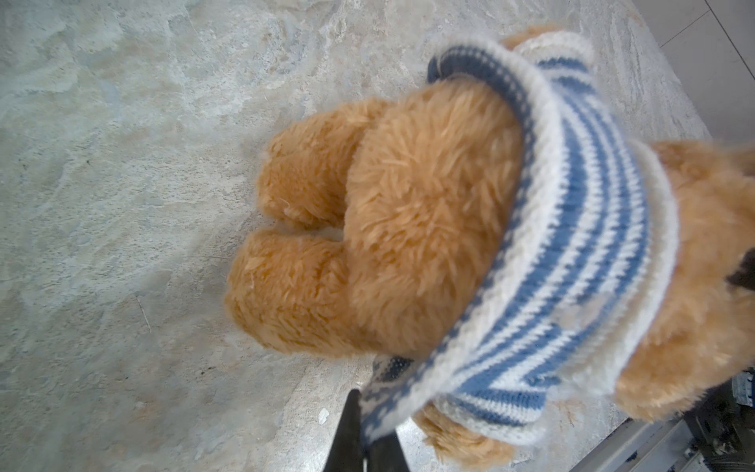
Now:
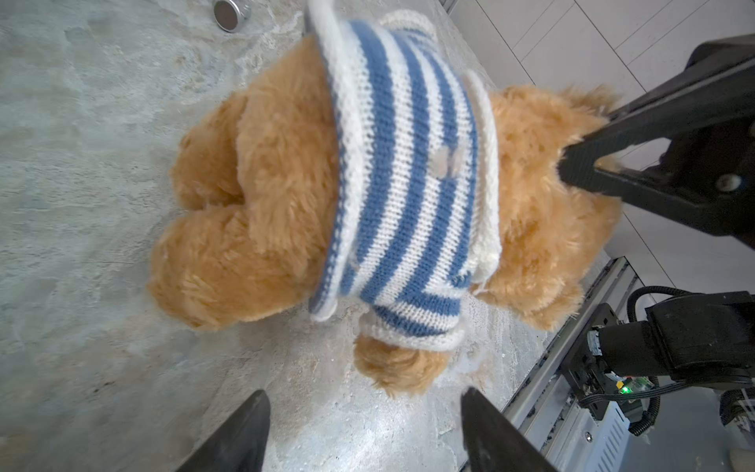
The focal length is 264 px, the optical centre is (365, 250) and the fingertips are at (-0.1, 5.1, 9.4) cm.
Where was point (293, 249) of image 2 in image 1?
[398, 337]
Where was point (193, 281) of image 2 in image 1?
[277, 320]
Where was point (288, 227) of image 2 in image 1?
[401, 320]
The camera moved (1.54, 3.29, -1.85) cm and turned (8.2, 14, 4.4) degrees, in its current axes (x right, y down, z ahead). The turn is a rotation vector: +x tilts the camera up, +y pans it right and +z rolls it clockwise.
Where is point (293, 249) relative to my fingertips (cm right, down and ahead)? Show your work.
Match in image 1: (398, 337)
Lens distortion: small
Corrected for the turn = (398, 337) rotated by (-8.2, -14, -4.4) degrees = (342, 380)
Parallax in y = 380 − 249 = 131 px
Pixels from centre = 380 − 250 = 130 px
Depth = (focal length × move down − pixels from centre × move ahead) ÷ parallax = (264 × 3.29 − 130 × (-1.85)) ÷ 131 = (868.56 − (-240.5)) ÷ 131 = 1109.06 ÷ 131 = 8.5 cm
Right of the camera = (x − centre x) × depth ÷ focal length = (293 − 365) × 8.5 ÷ 264 = -2.3 cm
Down from the camera = (y − centre y) × depth ÷ focal length = (249 − 250) × 8.5 ÷ 264 = 0.0 cm
From the fingertips = (right, down, depth) − fingertips = (-2.3, 0.0, 8.5) − (-0.1, 5.1, 9.4) = (-2.2, -5.1, -0.9) cm
If I closed now, would that point be between the fingertips? no
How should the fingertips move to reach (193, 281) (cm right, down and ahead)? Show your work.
Match in image 1: (277, 320)
Lens distortion: small
Corrected for the turn = (277, 320) rotated by (-8.2, -14, -4.4) degrees = (198, 385)
Parallax in y = 385 − 281 = 104 px
Pixels from centre = 385 − 250 = 135 px
Depth = (focal length × move down − pixels from centre × move ahead) ÷ parallax = (264 × 3.29 − 135 × (-1.85)) ÷ 104 = (868.56 − (-249.75)) ÷ 104 = 1118.31 ÷ 104 = 10.8 cm
Right of the camera = (x − centre x) × depth ÷ focal length = (193 − 365) × 10.8 ÷ 264 = -7.0 cm
Down from the camera = (y − centre y) × depth ÷ focal length = (281 − 250) × 10.8 ÷ 264 = 1.3 cm
From the fingertips = (right, down, depth) − fingertips = (-7.0, 1.3, 10.8) − (-0.1, 5.1, 9.4) = (-6.9, -3.8, 1.4) cm
If I closed now, would that point be between the fingertips? no
